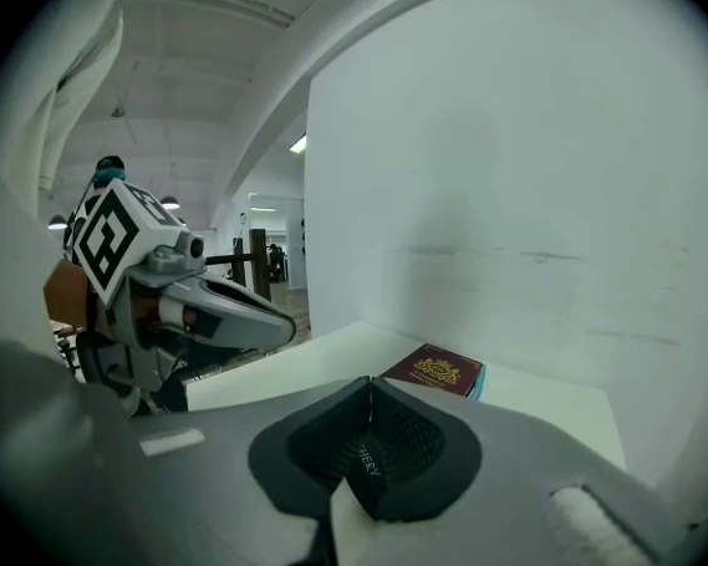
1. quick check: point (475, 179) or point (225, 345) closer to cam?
Point (225, 345), I think.
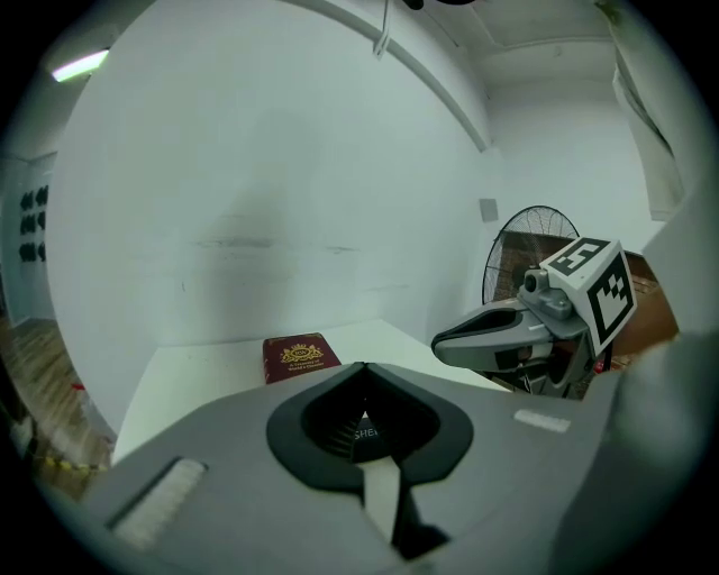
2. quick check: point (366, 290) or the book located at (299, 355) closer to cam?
The book located at (299, 355), I think.
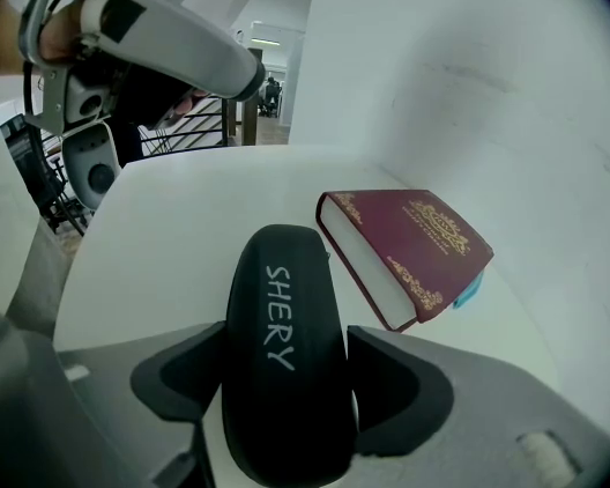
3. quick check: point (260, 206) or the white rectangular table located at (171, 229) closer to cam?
The white rectangular table located at (171, 229), I think.
